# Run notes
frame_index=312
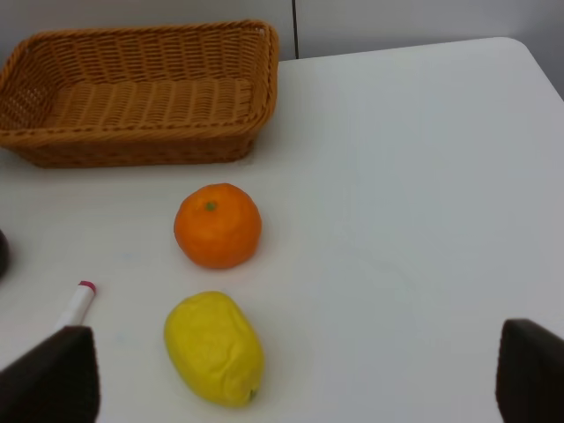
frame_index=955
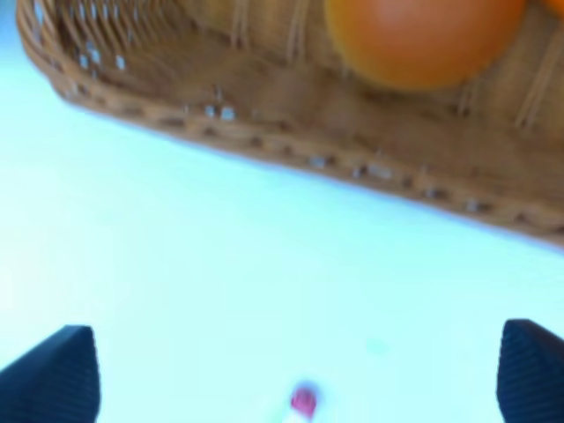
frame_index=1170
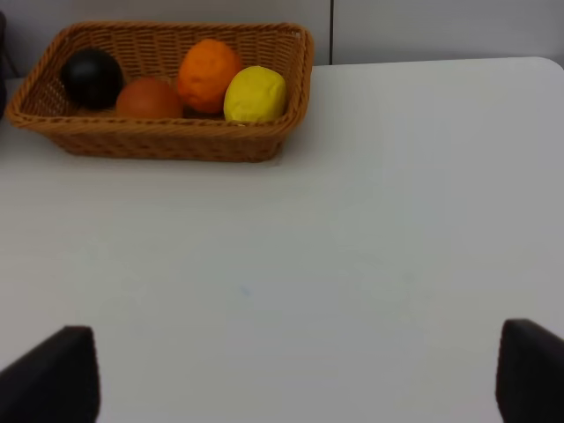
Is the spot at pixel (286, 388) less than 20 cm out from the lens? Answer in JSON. {"estimate": false}
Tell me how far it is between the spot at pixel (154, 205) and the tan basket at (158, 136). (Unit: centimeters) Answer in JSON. {"estimate_cm": 6.6}
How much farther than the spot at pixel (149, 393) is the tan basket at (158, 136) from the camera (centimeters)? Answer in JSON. {"estimate_cm": 12.2}
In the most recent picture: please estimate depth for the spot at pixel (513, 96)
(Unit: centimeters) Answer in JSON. {"estimate_cm": 60.6}
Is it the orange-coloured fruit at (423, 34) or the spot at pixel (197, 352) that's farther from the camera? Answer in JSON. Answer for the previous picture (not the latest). {"estimate": "spot at pixel (197, 352)"}
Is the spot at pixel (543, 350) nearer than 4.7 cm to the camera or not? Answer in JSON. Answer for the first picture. {"estimate": false}
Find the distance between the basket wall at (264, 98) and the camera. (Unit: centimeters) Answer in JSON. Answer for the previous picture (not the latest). {"estimate_cm": 19.3}
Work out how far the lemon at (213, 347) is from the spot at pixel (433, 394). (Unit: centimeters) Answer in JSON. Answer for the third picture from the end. {"estimate_cm": 15.4}
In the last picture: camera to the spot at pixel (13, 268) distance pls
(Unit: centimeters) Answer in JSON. {"estimate_cm": 47.0}
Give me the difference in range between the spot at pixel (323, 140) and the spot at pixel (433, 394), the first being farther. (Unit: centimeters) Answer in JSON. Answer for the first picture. {"estimate_cm": 19.1}
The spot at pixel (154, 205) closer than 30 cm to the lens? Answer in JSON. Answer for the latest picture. {"estimate": false}
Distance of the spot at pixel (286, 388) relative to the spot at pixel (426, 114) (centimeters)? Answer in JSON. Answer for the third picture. {"estimate_cm": 35.3}
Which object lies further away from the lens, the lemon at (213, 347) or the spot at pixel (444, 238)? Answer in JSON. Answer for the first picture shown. {"estimate": "spot at pixel (444, 238)"}
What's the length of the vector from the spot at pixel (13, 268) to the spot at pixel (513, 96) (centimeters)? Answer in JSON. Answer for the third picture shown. {"estimate_cm": 54.6}
